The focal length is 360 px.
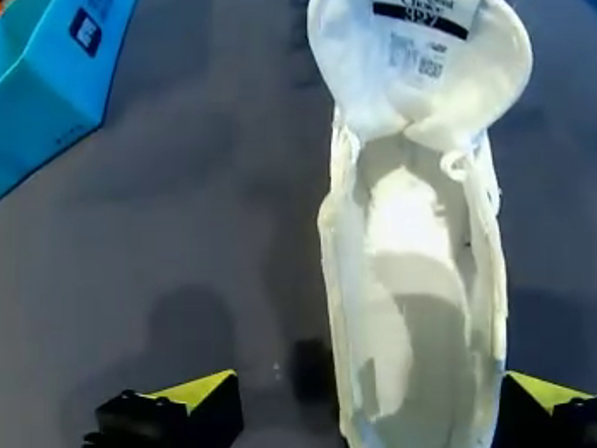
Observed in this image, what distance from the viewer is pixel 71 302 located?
30.6 cm

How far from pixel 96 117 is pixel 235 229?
9.56 inches

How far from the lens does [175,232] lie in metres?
0.29

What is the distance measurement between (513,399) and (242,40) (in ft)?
1.25

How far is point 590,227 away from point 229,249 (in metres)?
0.27

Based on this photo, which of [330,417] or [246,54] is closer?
[330,417]

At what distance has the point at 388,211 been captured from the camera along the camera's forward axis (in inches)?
8.85

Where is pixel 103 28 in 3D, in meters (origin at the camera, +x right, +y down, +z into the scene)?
(-0.271, -0.253, 0.379)

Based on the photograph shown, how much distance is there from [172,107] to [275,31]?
0.13 meters

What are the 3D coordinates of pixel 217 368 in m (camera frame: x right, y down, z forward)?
(-0.063, 0.102, 0.245)

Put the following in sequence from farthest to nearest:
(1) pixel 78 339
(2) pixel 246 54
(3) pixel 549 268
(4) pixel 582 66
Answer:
(2) pixel 246 54 > (1) pixel 78 339 > (4) pixel 582 66 > (3) pixel 549 268

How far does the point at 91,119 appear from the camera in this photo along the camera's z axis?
0.35 meters

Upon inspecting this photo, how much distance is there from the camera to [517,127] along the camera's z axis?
23.7 cm

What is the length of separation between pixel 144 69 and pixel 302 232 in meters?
0.30

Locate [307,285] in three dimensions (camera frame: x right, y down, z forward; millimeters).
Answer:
(6, 42, 245)

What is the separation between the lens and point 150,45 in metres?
0.40

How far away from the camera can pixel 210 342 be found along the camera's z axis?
0.828 feet

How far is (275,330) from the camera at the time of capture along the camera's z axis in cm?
24.2

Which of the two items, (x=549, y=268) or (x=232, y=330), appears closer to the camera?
(x=549, y=268)

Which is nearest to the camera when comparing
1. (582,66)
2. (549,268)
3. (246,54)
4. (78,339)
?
(549,268)

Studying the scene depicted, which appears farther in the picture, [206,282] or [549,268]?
[206,282]

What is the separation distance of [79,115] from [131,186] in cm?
12.5

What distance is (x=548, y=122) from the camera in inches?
9.09
